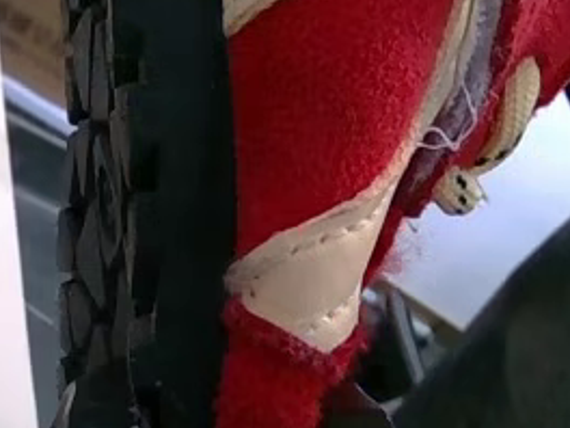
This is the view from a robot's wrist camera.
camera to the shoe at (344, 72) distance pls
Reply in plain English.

In camera coordinates, the shoe at (344, 72) has a depth of 3.0 inches.

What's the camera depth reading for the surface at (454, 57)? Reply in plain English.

In camera coordinates, the surface at (454, 57) has a depth of 3.3 inches.

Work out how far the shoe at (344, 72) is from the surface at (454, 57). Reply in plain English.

The segment joining the shoe at (344, 72) and the surface at (454, 57) has a length of 0.5 inches.

